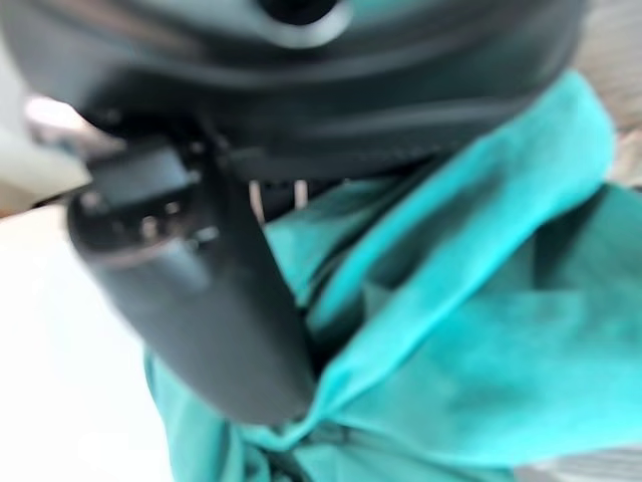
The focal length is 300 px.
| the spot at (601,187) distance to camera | 3.6 inches |
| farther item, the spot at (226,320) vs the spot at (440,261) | the spot at (440,261) |
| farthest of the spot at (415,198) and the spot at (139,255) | the spot at (415,198) |
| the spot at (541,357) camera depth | 3.2 inches |
